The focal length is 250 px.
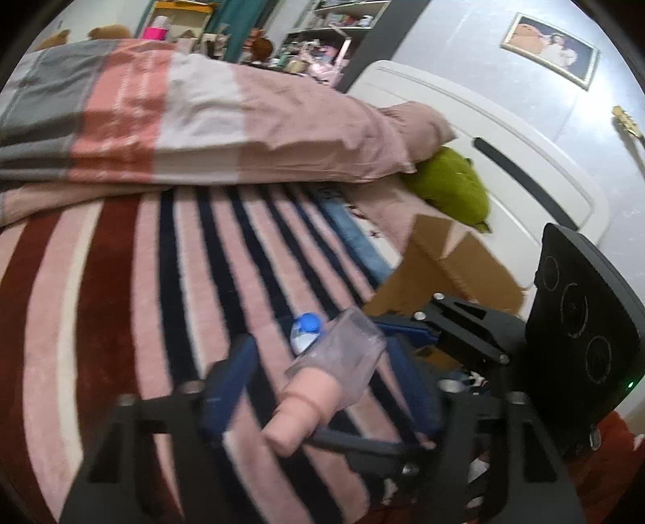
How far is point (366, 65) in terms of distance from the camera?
1.093 metres

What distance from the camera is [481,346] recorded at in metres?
0.120

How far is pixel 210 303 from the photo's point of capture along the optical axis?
26.5 cm

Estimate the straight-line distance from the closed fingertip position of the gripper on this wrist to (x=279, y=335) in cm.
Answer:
16.4

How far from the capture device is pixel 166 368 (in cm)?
18.8

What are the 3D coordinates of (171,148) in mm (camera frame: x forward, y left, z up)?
(309, 242, 201)

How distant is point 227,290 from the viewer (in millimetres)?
290

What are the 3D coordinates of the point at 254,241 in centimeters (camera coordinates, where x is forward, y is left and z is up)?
(38.2, 10.6, 5.1)

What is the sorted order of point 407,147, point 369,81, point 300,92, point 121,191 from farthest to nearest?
point 369,81 > point 407,147 > point 300,92 > point 121,191

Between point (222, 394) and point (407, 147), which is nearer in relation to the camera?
point (222, 394)

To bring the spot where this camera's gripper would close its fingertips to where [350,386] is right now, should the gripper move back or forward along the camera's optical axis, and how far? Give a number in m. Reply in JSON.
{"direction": "back", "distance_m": 0.028}

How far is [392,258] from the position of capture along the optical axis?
1.757ft

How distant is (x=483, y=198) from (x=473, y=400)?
0.800 meters

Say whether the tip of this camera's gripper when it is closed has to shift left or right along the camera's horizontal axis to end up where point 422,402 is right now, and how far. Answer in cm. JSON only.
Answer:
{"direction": "right", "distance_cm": 3.6}

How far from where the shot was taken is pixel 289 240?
0.424m

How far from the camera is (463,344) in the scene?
0.409 feet

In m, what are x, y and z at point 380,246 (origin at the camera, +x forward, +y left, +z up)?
(0.554, -0.135, 0.060)

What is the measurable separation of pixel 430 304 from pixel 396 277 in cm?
16.4

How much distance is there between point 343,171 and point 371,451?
0.565m

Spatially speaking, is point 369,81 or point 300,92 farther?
point 369,81

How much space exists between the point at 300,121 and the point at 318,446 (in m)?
0.539

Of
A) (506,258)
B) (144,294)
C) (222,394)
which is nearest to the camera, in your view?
(222,394)

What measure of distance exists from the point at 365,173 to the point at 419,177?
0.827 feet

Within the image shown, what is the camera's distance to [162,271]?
26.2 centimetres

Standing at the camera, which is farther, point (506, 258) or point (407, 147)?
point (506, 258)

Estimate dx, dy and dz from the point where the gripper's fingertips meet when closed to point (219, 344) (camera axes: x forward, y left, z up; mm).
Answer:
(107, 107, -40)

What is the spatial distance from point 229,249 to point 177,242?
0.079 metres
